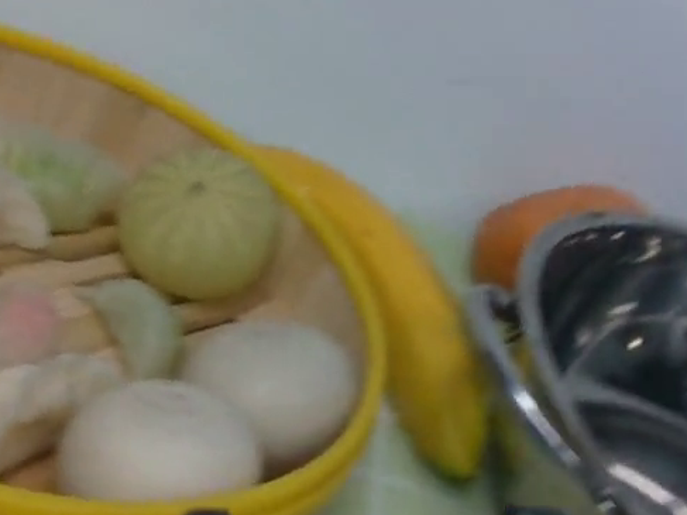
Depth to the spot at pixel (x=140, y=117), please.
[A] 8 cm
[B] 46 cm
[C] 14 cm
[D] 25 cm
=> B
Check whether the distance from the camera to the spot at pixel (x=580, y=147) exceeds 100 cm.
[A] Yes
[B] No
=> B
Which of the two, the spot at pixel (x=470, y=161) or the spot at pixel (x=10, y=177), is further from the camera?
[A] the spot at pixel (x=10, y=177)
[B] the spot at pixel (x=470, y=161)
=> B
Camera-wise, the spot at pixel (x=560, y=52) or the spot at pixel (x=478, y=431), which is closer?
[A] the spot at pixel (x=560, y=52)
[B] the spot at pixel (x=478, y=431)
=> B
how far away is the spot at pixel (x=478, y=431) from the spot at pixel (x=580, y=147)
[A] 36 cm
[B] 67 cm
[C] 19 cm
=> C
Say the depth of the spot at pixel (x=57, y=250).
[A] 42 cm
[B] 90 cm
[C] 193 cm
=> A
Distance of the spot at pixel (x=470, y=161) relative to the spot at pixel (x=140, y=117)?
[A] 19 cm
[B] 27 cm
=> A
